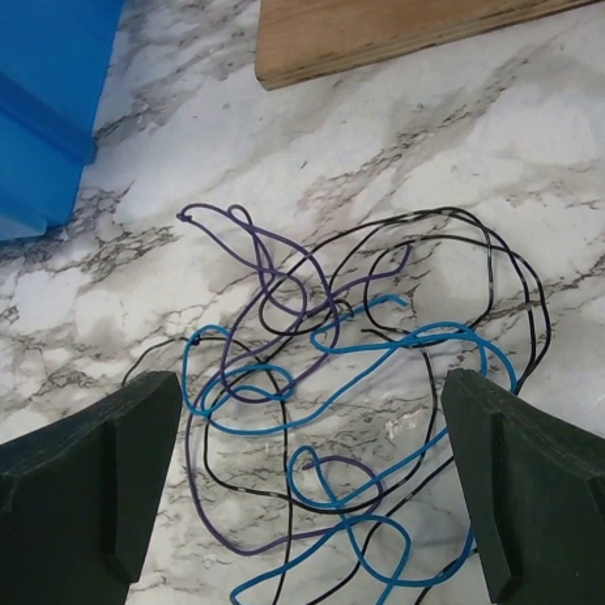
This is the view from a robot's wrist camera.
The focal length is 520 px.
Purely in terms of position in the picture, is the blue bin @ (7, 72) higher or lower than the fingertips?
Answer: Higher.
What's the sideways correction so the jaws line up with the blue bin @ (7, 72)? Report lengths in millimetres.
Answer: Left by 168 mm.
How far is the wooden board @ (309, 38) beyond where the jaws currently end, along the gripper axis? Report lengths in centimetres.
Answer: About 19.9 cm.
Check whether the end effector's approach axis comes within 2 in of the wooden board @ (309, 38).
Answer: Yes.
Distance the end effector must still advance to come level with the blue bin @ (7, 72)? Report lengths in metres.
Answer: About 0.198 m.
